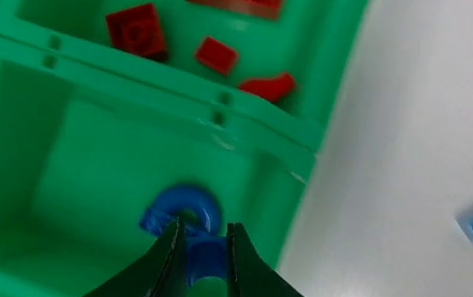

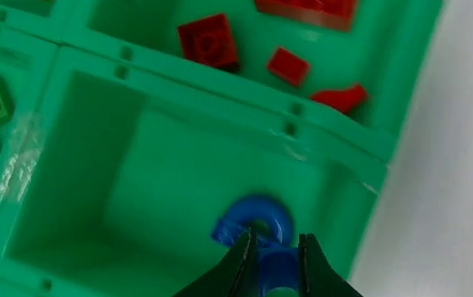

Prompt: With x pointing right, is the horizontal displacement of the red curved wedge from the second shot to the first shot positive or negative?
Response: negative

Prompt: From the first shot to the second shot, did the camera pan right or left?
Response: left

